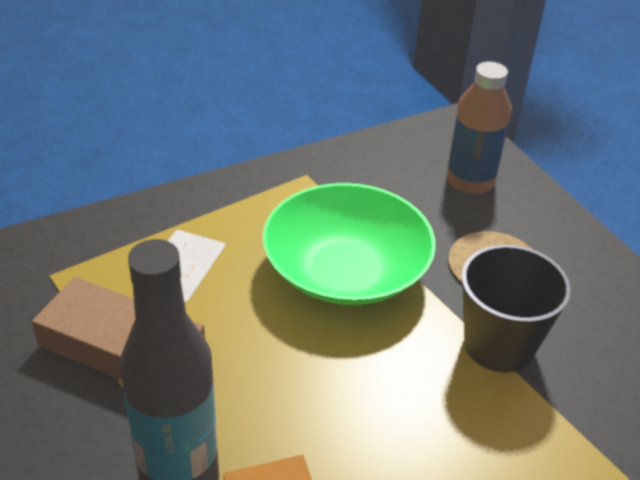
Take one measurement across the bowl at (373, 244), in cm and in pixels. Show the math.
Actual size ≈ 15.7 cm
Edges: (264, 244), (434, 244)
Size in pixels = 434 - 264 = 170 px
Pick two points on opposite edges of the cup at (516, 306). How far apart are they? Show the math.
Actual size ≈ 10.6 cm
Edges: (516, 246), (516, 370)
Size in pixels = 370 - 246 = 124 px
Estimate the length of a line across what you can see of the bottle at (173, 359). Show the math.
Actual size ≈ 5.8 cm
Edges: (119, 364), (211, 357)
Size in pixels = √((211 - 119)² + (364 - 357)²) = 92 px
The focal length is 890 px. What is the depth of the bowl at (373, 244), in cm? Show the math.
Distance from the camera = focal length × actual size / size in pixels = 890 × 15.7 / 170 = 82.2 cm
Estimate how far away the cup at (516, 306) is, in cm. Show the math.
Distance from the camera = focal length × actual size / size in pixels = 890 × 10.6 / 124 = 76.1 cm
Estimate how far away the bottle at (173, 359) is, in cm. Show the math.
Distance from the camera = focal length × actual size / size in pixels = 890 × 5.8 / 92 = 56.1 cm
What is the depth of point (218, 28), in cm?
249.7
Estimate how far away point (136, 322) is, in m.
0.548
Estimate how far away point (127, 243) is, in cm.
86.9
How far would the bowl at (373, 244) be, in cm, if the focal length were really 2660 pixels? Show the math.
Distance from the camera = focal length × actual size / size in pixels = 2660 × 15.7 / 170 = 245.7 cm
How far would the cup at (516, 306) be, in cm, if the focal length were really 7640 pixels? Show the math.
Distance from the camera = focal length × actual size / size in pixels = 7640 × 10.6 / 124 = 653.1 cm
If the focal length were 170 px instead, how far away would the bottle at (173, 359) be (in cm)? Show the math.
Distance from the camera = focal length × actual size / size in pixels = 170 × 5.8 / 92 = 10.7 cm
